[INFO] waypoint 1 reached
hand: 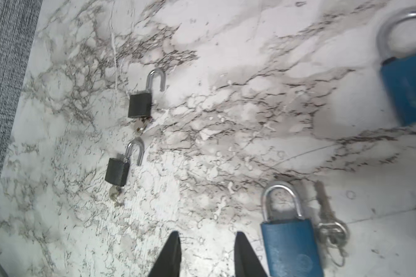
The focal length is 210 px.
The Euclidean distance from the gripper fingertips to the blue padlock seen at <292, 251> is 0.086 meters.
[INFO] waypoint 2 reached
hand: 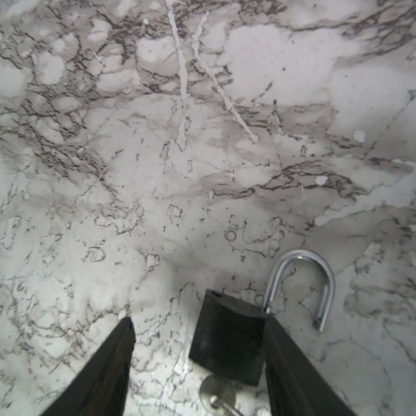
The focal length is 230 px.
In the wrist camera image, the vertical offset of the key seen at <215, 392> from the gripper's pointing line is 0.038 meters down.
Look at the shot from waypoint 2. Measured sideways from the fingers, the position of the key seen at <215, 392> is 0.008 meters to the right.
